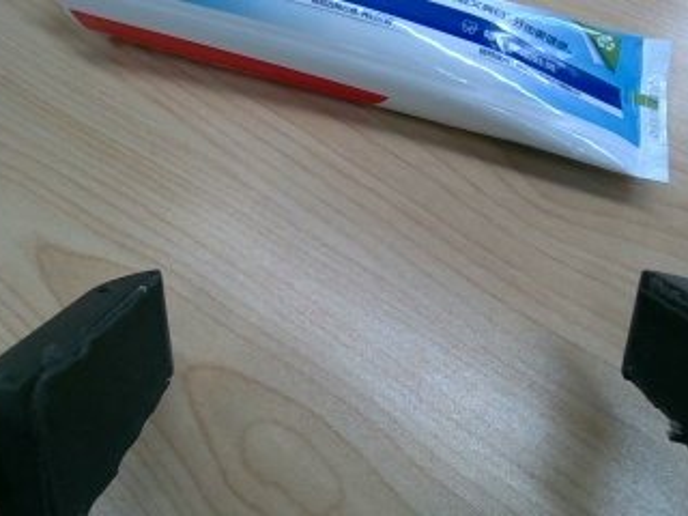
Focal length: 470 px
| closest to lens, the blue-and-white toothpaste tube at x=383, y=54 or the point at x=293, y=422 | point at x=293, y=422 |
| the point at x=375, y=418/the point at x=314, y=89 farther from lens | point at x=314, y=89 |
| depth to the point at x=396, y=162 (millimetres) | 138 |
| the point at x=628, y=67 observed depth (millimetres) | 139 |
| depth to the point at x=218, y=183 (millimetres) | 136 |
| depth to the point at x=497, y=132 (millimetres) | 130 |
| distance between the point at x=628, y=67 and the blue-and-white toothpaste tube at x=383, y=54 (millimetres) | 76 |
